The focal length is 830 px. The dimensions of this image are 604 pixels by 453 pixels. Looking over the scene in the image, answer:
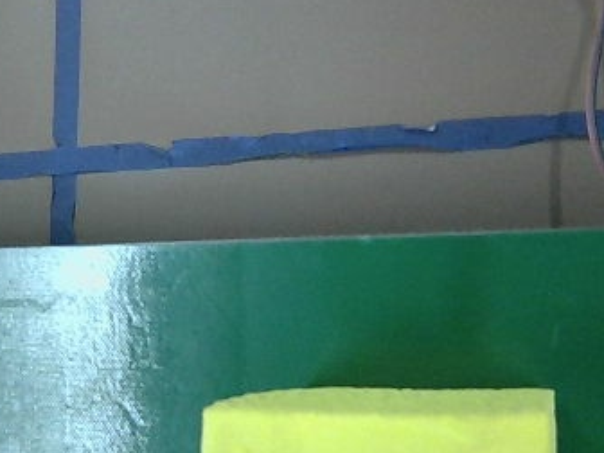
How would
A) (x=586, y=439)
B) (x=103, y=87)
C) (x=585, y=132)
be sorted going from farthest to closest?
(x=103, y=87)
(x=585, y=132)
(x=586, y=439)

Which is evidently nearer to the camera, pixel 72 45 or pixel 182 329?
pixel 182 329

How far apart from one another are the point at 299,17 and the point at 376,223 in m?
0.075

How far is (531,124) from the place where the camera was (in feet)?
0.867

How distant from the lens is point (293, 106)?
0.924 ft

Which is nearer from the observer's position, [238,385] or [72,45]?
[238,385]

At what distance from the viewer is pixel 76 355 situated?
0.682 ft

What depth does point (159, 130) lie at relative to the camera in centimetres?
29.1

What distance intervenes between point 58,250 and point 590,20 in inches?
6.81

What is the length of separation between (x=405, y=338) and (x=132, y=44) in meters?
0.163

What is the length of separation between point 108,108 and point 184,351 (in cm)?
12.6

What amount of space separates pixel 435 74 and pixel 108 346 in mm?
137

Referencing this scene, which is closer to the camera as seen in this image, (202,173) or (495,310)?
(495,310)

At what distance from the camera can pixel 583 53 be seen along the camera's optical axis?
10.39 inches

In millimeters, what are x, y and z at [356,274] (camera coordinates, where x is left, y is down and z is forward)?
(-13, 11, 195)

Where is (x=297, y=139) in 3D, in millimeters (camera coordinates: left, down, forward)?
(2, -29, 280)

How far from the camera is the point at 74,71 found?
301 millimetres

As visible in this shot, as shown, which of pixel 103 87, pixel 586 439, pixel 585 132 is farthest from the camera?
pixel 103 87

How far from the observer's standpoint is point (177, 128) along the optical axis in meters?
0.290

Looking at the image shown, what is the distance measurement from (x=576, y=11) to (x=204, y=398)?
165mm

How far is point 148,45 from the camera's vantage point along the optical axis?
29.7 centimetres

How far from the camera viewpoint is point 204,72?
290 millimetres

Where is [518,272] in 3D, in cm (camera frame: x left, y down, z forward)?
(-4.8, 1.0, 18.8)
